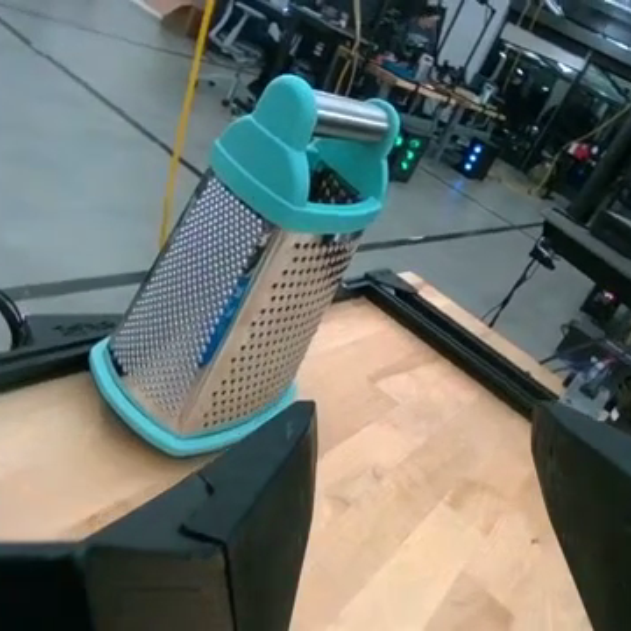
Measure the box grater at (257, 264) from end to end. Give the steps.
Actual size ≈ 25.2 cm
Endpoints: (152, 442), (354, 101)
Size in the image = √((354 - 152)² + (442 - 101)²) = 396 px
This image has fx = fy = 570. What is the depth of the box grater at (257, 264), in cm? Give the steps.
Depth = focal length × actual size / size in the image = 570 × 25.2 / 396 = 36.3 cm
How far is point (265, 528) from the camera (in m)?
0.07
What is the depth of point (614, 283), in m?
1.03
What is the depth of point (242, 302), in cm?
33.8
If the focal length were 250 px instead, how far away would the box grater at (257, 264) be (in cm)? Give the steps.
Depth = focal length × actual size / size in the image = 250 × 25.2 / 396 = 15.9 cm
